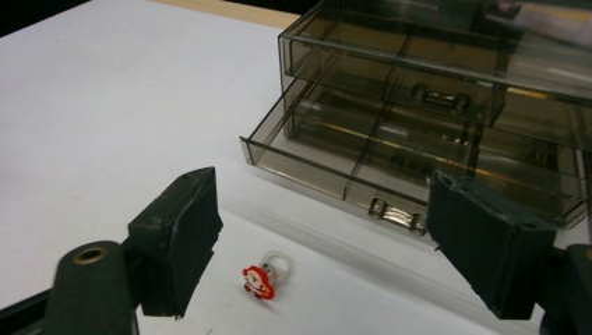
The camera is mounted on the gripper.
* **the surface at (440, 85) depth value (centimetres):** 18.9
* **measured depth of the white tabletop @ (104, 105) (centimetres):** 33.8
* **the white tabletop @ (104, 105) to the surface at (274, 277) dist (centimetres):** 28.1
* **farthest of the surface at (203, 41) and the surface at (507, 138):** surface at (203, 41)
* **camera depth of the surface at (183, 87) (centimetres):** 35.7
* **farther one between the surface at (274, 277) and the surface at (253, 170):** surface at (253, 170)
